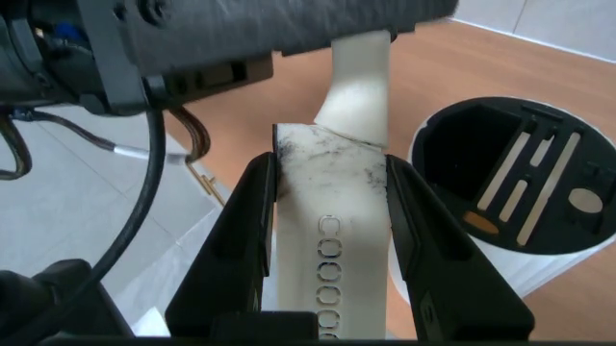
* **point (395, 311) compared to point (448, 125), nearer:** point (448, 125)
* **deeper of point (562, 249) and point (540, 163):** point (540, 163)
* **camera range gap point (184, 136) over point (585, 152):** 35.7 centimetres
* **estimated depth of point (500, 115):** 24.9 centimetres
